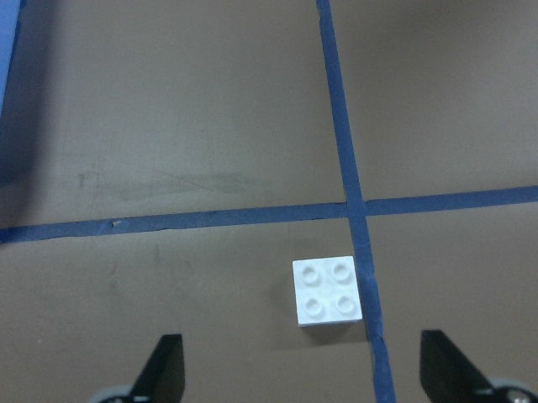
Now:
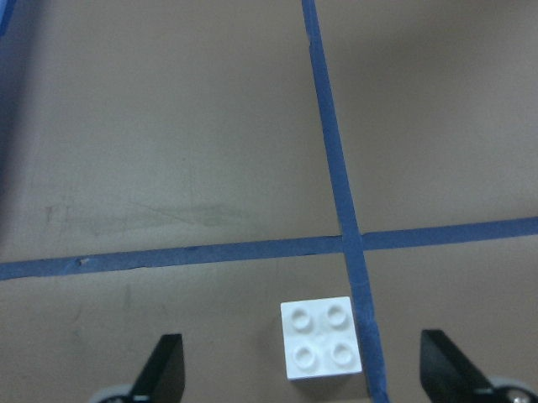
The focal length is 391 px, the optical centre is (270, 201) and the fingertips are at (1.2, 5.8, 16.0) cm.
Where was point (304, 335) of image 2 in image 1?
[313, 288]
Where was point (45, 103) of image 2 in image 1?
[70, 77]
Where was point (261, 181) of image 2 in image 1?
[273, 152]
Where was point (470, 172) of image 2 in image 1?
[466, 145]
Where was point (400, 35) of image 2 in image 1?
[407, 12]
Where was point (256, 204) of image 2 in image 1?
[270, 173]
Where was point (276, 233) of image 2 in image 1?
[287, 200]
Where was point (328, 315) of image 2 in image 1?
[334, 271]
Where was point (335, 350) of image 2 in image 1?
[340, 301]
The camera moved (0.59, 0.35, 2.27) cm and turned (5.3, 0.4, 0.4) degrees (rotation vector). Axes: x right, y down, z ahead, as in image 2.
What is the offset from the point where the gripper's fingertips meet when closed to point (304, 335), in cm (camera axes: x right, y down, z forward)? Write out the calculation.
Same point in image 1: (313, 288)
Lens distortion: small
Corrected for the turn = (313, 288) rotated by (-5.3, -0.4, -0.4) degrees = (312, 326)
Disparity in y = 326 − 335 = -9 px, too small to triangulate
Estimated depth ≈ 17.1 cm
Right of the camera = (x − centre x) × depth / focal length = (304 − 270) × 17.1 / 391 = 1.5 cm
Down from the camera = (y − centre y) × depth / focal length = (335 − 201) × 17.1 / 391 = 5.9 cm
Offset = (right, down, depth) − fingertips = (1.5, 5.9, 17.1) − (1.2, 5.8, 16.0) = (0.3, 0.1, 1.1) cm
Would the fingertips close on that exact spot? maybe
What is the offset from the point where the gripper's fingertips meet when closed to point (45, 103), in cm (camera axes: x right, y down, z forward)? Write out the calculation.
Same point in image 1: (70, 77)
Lens distortion: small
Corrected for the turn = (70, 77) rotated by (-5.3, -0.4, -0.4) degrees = (71, 117)
Disparity in x = 71 − 45 = 26 px
Pixels from centre = 71 − 270 = -199 px
Depth = (focal length × move right − pixels from centre × move ahead) / disparity = (391 × 0.59 − (-199) × 2.27) / 26 = (230.69 − (-451.73)) / 26 = 682.42 / 26 = 26.2 cm
Right of the camera = (x − centre x) × depth / focal length = (45 − 270) × 26.2 / 391 = -15.1 cm
Down from the camera = (y − centre y) × depth / focal length = (103 − 201) × 26.2 / 391 = -6.6 cm
Offset = (right, down, depth) − fingertips = (-15.1, -6.6, 26.2) − (1.2, 5.8, 16.0) = (-16.3, -12.4, 10.2) cm
Would the fingertips close on that exact spot? no
